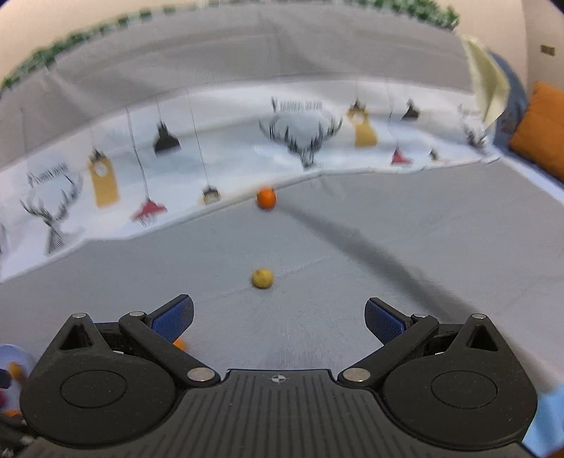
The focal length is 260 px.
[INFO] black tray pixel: not in view
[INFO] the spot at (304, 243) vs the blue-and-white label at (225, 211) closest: can't see any blue-and-white label
[INFO] pixel of the yellow fruit: (262, 278)
[INFO] distance from camera to the spot at (219, 234): 41.5 centimeters
[INFO] estimated depth of the spot at (213, 329): 27.3 centimeters
